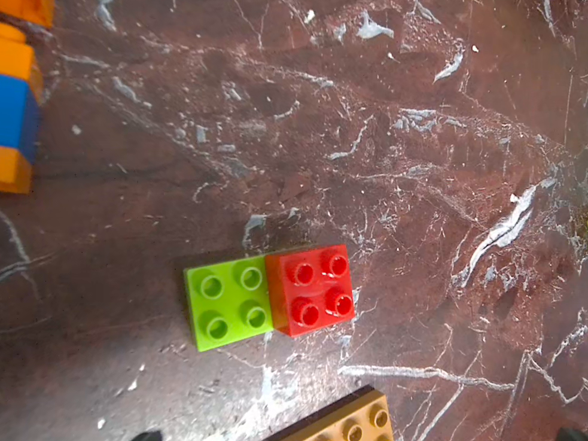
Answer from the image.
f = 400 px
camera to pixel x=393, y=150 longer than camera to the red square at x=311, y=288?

Yes

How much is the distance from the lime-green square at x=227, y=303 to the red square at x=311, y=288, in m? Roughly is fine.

My estimate is 0.04 m.

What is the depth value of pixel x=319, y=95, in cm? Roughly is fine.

Depth: 21 cm.

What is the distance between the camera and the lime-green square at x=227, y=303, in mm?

Looks like 173 mm.

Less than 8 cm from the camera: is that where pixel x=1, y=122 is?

No

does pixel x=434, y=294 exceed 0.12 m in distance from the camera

Yes

